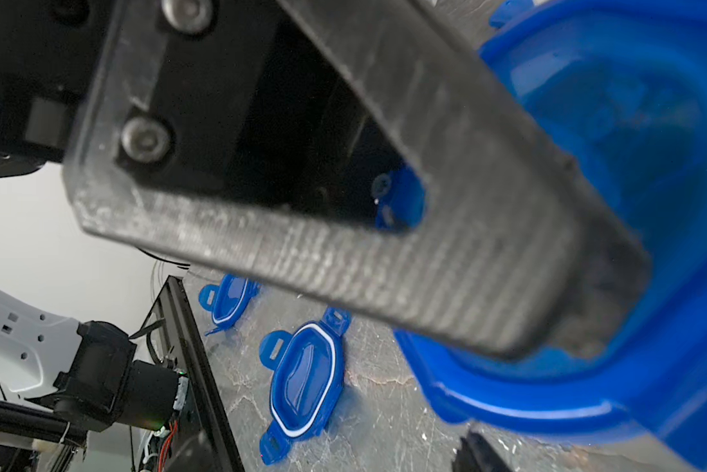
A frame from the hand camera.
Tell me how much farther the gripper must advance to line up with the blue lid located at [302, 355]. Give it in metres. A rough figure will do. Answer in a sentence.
Measured along the approach axis, the fingertips are short of the blue lid located at [302, 355] by 0.21 m.
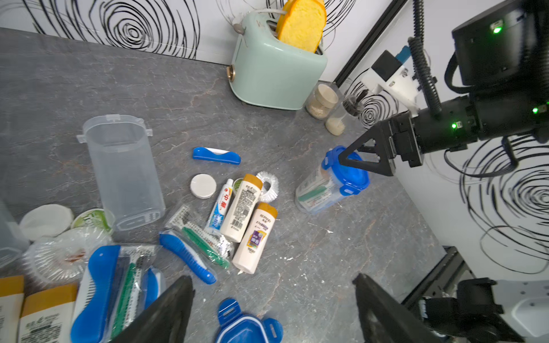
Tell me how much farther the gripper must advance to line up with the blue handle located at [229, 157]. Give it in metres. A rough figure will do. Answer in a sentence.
Measured along the approach axis, the fingertips are short of the blue handle located at [229, 157] by 0.32 m.
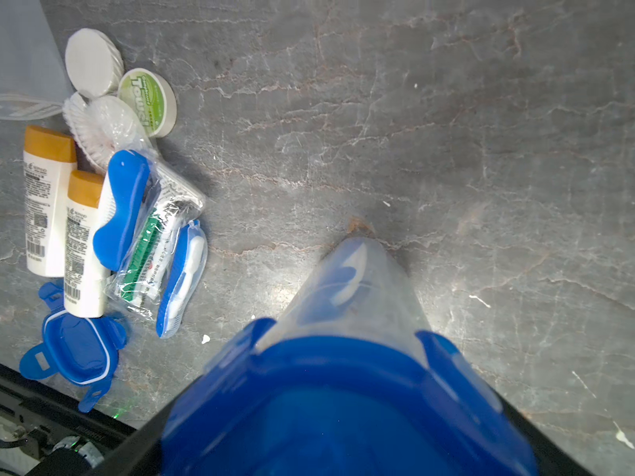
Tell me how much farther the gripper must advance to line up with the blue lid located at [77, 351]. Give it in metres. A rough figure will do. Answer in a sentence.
Measured along the approach axis, the fingertips are short of the blue lid located at [77, 351] by 0.14 m.
